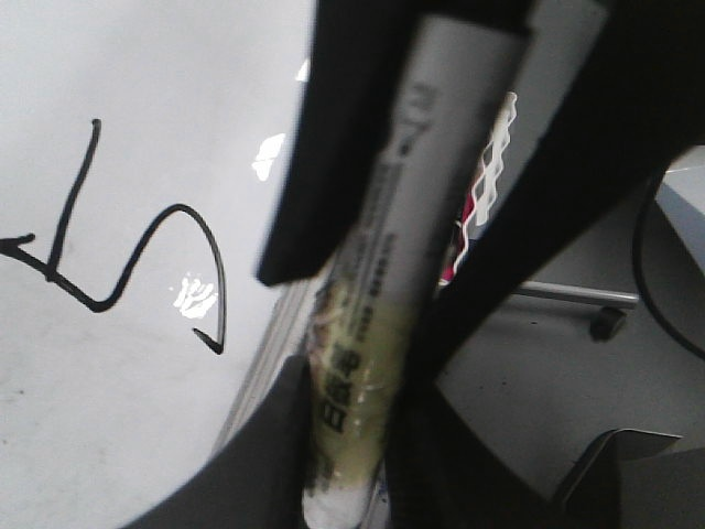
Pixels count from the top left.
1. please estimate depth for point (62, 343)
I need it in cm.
21.8
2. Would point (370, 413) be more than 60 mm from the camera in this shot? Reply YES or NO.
YES
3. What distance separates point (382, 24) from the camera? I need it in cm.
7.5
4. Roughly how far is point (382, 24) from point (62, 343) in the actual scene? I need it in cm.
19.9
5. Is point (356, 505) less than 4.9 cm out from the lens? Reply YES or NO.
NO
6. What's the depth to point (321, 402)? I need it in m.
0.096
